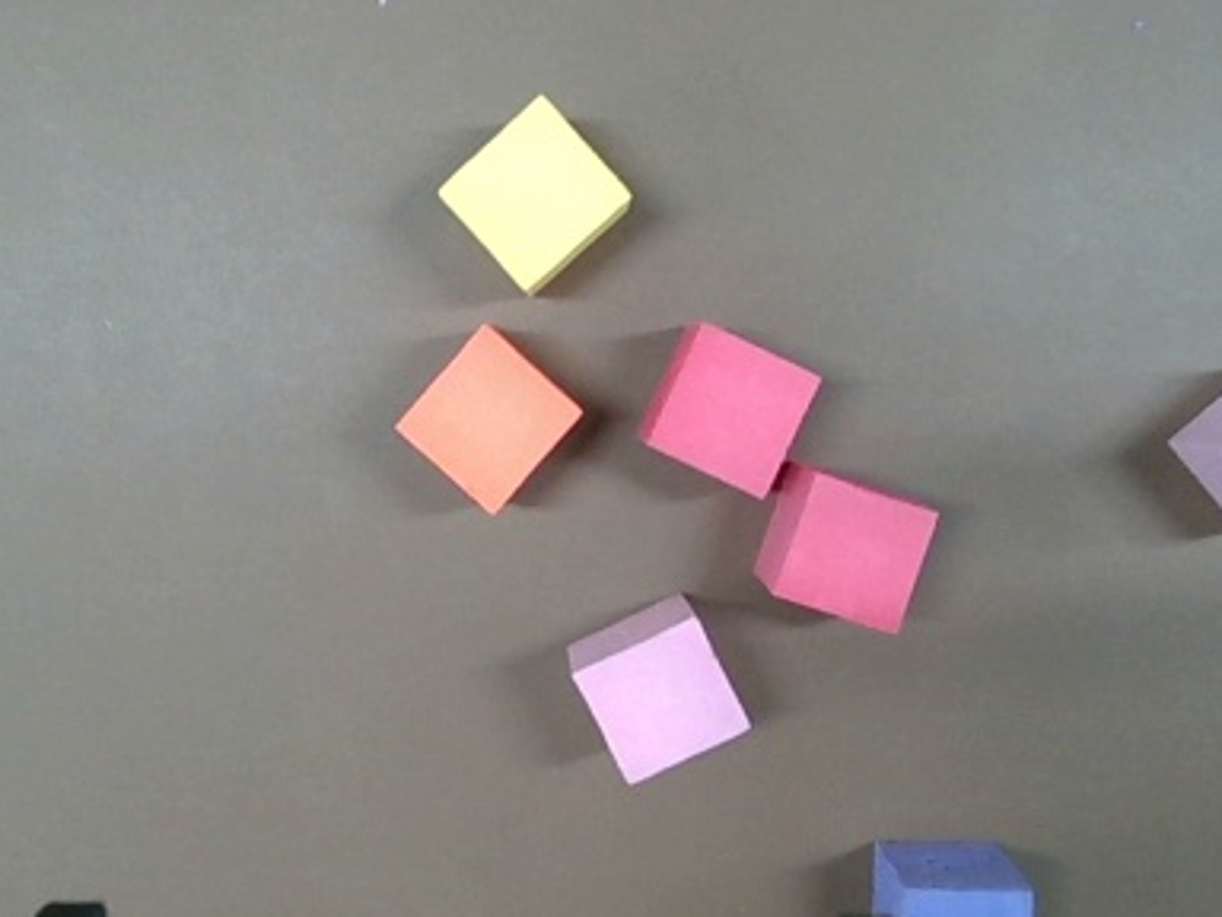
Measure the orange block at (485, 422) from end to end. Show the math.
Actual size ≈ 6.1 cm
Edge pixels: (444, 470), (534, 367)
Size in pixels = sqrt((534 - 444)^2 + (470 - 367)^2) = 137 px
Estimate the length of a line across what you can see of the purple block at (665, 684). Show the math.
Actual size ≈ 6.1 cm
Edge pixels: (597, 719), (717, 659)
Size in pixels = sqrt((717 - 597)^2 + (719 - 659)^2) = 134 px
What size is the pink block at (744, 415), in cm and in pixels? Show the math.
Actual size ≈ 6.4 cm
Edge pixels: (663, 376), (792, 438)
Size in pixels = sqrt((792 - 663)^2 + (438 - 376)^2) = 143 px
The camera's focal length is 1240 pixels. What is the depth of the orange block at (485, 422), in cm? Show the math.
Depth = focal length * actual size / size in pixels = 1240 * 6.1 / 137 = 55.2 cm
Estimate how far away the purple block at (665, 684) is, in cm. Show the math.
Depth = focal length * actual size / size in pixels = 1240 * 6.1 / 134 = 56.4 cm
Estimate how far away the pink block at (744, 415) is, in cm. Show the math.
Depth = focal length * actual size / size in pixels = 1240 * 6.4 / 143 = 55.5 cm
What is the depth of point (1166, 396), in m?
0.610
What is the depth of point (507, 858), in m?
0.639
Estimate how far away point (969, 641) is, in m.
0.625
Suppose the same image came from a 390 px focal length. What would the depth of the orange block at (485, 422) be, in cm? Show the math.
Depth = focal length * actual size / size in pixels = 390 * 6.1 / 137 = 17.4 cm
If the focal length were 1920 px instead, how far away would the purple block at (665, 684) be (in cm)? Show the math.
Depth = focal length * actual size / size in pixels = 1920 * 6.1 / 134 = 87.4 cm
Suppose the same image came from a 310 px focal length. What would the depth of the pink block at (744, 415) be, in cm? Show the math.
Depth = focal length * actual size / size in pixels = 310 * 6.4 / 143 = 13.9 cm
